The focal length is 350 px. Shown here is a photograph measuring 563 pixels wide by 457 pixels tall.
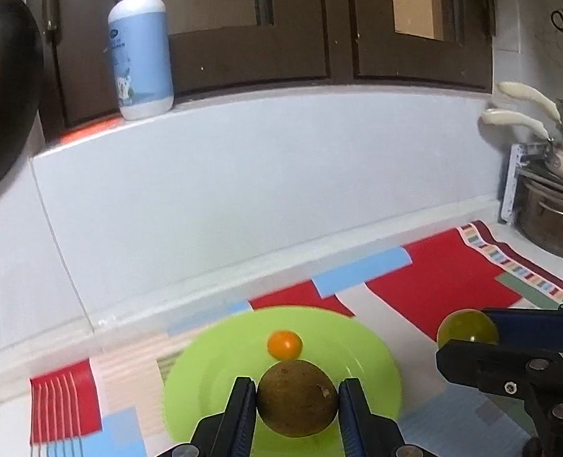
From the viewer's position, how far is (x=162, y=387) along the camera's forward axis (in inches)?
12.51

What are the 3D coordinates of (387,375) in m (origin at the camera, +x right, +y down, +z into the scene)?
(0.096, 0.130, 0.287)

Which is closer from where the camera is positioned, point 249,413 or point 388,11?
point 249,413

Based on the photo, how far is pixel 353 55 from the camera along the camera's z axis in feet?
1.502

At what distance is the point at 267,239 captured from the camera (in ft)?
1.389

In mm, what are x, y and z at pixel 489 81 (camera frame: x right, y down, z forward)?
(411, -325, 587)

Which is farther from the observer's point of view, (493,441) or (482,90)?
(482,90)

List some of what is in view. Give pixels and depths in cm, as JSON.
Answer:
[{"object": "round brown fruit", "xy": [296, 398], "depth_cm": 9.5}, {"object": "round green fruit", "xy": [466, 329], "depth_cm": 12.6}, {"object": "green plate", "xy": [198, 397], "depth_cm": 28.9}]

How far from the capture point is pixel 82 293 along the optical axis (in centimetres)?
33.8

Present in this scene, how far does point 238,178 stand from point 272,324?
16.3 centimetres

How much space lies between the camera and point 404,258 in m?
0.482

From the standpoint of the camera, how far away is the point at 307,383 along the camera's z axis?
0.323ft

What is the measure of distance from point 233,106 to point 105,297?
24.6 cm

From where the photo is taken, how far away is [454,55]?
52.7 centimetres

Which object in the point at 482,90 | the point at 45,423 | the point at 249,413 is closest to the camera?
the point at 249,413

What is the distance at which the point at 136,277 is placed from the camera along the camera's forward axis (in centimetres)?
36.4

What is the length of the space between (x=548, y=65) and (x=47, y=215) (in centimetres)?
85.6

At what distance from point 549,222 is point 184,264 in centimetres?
58.1
